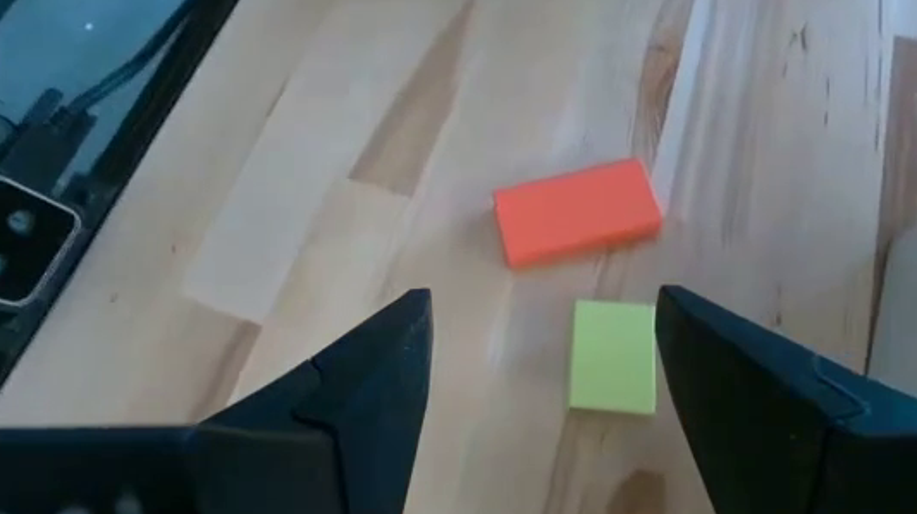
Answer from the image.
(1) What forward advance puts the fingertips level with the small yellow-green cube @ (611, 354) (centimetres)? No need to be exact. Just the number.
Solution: 7
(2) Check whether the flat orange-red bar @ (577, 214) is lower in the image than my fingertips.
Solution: Nope
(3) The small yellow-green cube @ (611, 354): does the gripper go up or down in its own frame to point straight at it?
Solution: down
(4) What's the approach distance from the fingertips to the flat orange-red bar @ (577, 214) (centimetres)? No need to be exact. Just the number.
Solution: 10
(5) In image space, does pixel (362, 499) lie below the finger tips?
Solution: Yep
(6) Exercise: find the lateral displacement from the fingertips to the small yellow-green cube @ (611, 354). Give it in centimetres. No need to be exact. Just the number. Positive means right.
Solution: 3
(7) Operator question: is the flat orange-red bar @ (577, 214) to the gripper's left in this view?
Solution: Nope
